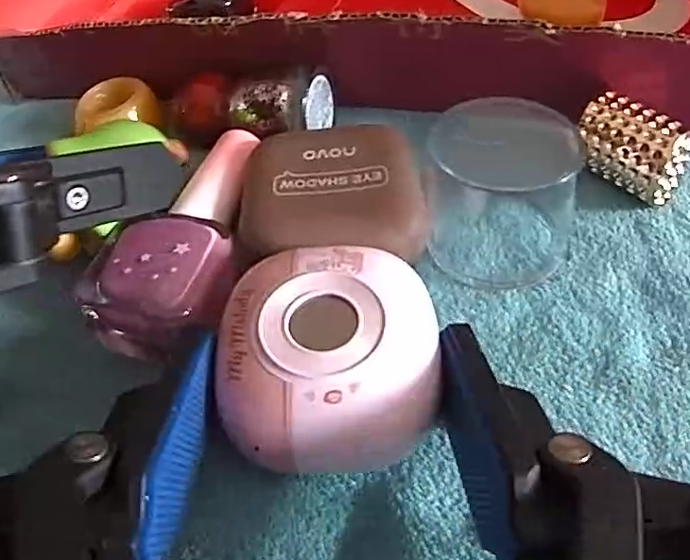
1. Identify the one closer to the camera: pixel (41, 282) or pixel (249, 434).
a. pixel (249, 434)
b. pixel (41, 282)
a
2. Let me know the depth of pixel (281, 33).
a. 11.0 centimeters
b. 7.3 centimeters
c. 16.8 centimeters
c
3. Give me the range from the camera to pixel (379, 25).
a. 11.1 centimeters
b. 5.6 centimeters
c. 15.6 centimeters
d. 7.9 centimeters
c
